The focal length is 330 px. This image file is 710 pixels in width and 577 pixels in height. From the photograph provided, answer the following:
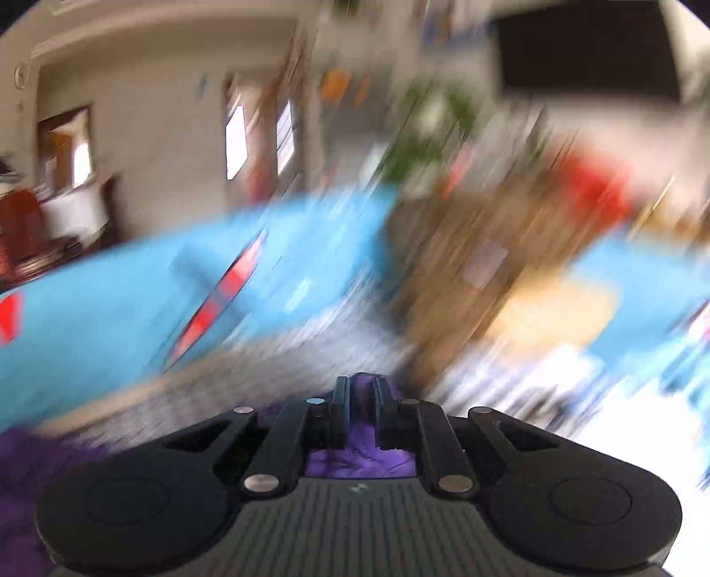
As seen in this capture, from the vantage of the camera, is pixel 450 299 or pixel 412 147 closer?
pixel 450 299

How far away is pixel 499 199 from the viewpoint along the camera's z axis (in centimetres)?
31.6

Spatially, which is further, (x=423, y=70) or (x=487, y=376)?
(x=423, y=70)

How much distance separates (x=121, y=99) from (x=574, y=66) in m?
4.250

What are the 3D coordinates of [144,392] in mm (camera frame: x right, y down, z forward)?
(-254, 102, 326)

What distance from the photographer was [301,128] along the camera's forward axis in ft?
6.202

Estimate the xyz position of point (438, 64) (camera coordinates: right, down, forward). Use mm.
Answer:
(460, -1380, 1465)

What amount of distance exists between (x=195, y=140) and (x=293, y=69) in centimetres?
211.4

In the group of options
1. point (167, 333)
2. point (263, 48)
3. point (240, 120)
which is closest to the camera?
point (167, 333)

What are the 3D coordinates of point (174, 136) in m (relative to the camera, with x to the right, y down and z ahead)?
(-2.134, -2.002, 3.060)

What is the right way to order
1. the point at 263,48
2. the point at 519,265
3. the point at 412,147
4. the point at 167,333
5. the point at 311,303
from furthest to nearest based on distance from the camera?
the point at 263,48, the point at 412,147, the point at 311,303, the point at 167,333, the point at 519,265

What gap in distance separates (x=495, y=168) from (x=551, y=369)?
1.336m

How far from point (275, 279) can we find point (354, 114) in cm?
192.8

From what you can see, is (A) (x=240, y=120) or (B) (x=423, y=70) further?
(A) (x=240, y=120)

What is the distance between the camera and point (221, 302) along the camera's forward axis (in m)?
0.413

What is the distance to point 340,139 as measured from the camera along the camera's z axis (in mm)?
1958

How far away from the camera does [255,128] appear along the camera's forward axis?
343.4cm

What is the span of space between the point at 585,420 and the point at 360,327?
0.306 meters

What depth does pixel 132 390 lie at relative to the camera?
1.071 feet

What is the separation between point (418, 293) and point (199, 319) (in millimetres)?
276

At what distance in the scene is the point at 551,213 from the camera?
29.9 cm

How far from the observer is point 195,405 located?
317mm

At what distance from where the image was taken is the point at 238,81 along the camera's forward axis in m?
3.077
